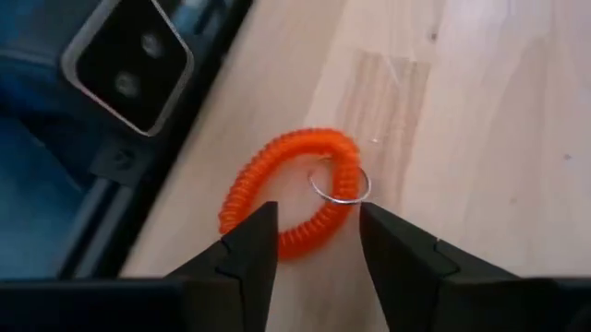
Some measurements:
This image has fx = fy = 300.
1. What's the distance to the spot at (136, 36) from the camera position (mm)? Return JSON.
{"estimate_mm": 105}
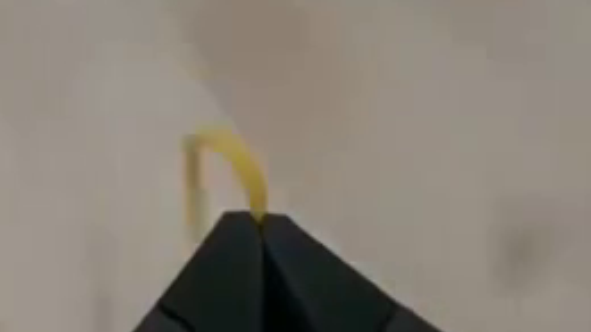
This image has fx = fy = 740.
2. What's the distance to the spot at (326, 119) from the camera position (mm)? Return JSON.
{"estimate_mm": 241}
